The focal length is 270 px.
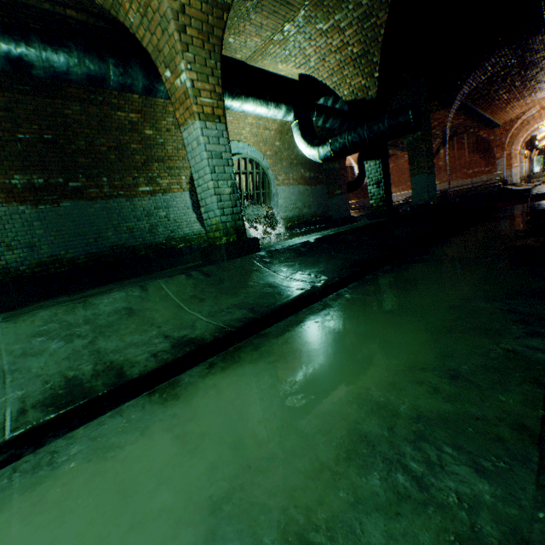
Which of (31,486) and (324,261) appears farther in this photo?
(324,261)

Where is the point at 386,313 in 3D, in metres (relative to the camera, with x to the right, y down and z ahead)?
(0.88, 0.32, 2.11)

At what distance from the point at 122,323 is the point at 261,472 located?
1.85m

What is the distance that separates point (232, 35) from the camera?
18.8 feet

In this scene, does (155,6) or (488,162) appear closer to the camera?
(155,6)

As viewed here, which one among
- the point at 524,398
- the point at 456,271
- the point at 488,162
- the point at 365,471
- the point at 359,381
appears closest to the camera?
the point at 365,471

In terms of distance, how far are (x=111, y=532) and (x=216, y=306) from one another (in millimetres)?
1828

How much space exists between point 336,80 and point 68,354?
763 centimetres

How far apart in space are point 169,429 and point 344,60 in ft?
25.3

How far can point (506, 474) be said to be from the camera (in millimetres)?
788

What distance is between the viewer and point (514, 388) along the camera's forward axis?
3.63ft

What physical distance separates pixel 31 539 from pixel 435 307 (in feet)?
7.83

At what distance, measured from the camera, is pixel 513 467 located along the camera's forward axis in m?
0.80

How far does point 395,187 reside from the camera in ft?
83.7

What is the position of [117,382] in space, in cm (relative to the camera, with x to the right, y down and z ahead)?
(-88, 62, 154)

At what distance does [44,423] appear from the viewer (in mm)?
1309

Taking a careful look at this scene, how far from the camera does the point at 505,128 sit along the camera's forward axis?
18.6 m

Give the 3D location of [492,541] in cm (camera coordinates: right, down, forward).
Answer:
(52, 64, 65)

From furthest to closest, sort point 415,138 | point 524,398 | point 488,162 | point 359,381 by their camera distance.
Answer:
point 488,162 → point 415,138 → point 359,381 → point 524,398

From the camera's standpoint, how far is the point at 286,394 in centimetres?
135

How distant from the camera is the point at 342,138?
6.82 metres

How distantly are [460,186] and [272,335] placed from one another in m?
26.0

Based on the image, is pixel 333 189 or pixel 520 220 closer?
pixel 520 220
